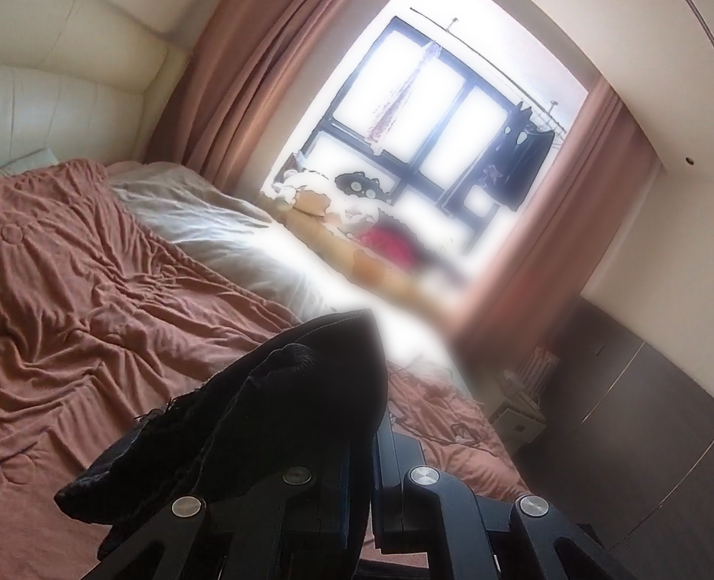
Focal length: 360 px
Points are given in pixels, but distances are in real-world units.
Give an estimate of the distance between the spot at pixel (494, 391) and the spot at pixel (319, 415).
1.83 metres.
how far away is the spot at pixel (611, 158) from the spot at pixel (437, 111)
1.24 metres.
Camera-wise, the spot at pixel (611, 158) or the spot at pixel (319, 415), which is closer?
The spot at pixel (319, 415).
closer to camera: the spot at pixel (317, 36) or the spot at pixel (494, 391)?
The spot at pixel (317, 36).
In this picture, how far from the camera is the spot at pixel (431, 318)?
1.88 metres.
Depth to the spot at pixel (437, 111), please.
2.30 metres.
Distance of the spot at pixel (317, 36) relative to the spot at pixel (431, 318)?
1.53 metres.
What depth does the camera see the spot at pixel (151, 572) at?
0.05 metres.
